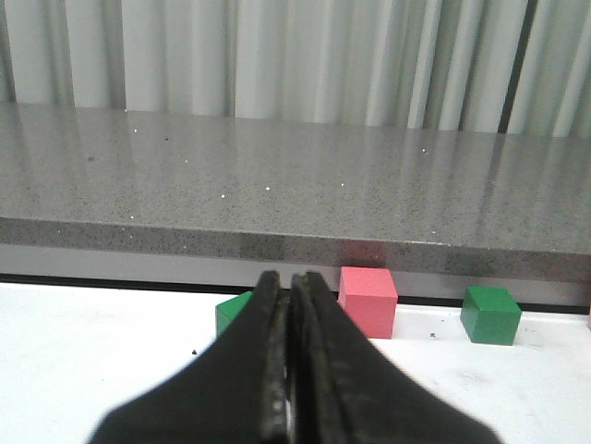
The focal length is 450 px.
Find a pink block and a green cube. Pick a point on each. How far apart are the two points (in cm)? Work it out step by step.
Pink block: at (367, 296), depth ~ 51.3 cm
Green cube: at (491, 314), depth ~ 52.2 cm
Offset across the image ~ 14.4 cm
Depth offset = 52.2 - 51.3 = 0.9 cm
Total distance = sqrt(offset across the image**2 + depth offset**2) = sqrt(14.4**2 + 0.9**2) = 14.4 cm
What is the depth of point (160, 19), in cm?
108.9
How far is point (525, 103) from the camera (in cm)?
113.2
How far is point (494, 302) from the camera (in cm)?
53.2
